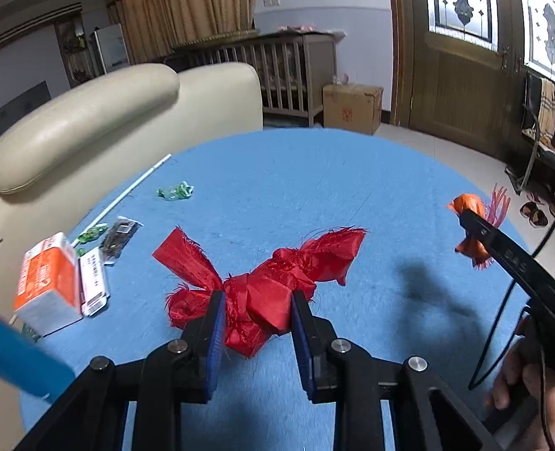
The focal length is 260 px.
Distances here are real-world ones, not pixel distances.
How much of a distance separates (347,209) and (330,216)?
31 millimetres

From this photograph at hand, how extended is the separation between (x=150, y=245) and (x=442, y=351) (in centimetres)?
41.1

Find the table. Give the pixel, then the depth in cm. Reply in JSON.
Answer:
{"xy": [340, 178], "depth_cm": 45.0}

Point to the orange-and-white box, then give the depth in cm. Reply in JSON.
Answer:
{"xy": [48, 280], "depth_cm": 22.0}

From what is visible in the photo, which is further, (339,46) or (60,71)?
(60,71)

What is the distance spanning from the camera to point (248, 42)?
1.683 meters

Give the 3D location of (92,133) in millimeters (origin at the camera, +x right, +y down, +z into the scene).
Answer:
(-370, -191, 402)

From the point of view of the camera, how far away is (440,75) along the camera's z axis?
5.463ft

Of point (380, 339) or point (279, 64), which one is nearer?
point (380, 339)

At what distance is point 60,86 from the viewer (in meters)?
2.405

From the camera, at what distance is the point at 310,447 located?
160mm

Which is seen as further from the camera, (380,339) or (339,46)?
(339,46)

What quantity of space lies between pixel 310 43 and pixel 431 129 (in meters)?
1.379

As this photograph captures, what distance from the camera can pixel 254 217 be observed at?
0.389 m

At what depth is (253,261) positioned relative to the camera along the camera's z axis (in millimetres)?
325

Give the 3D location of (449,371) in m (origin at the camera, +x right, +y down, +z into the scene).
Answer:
(0.182, 0.146, 0.191)

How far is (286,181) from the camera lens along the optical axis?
17.91 inches

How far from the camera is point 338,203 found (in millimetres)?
398

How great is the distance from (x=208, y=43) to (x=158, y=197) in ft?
6.685
